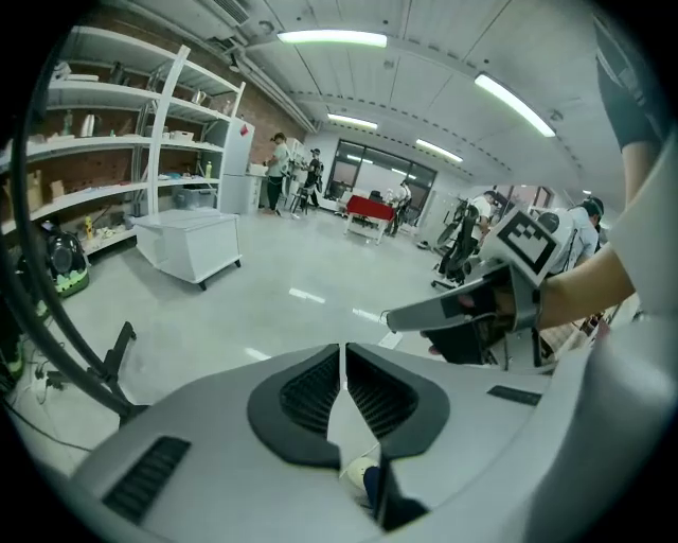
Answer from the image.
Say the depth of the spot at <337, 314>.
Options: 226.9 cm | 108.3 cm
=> 108.3 cm
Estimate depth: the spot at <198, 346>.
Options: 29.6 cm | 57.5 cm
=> 57.5 cm
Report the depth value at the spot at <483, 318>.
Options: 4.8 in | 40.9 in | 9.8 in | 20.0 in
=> 4.8 in
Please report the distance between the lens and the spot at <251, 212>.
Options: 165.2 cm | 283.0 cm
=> 283.0 cm
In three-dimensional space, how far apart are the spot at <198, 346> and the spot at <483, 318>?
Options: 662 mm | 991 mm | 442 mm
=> 991 mm
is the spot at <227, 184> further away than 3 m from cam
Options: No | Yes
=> No
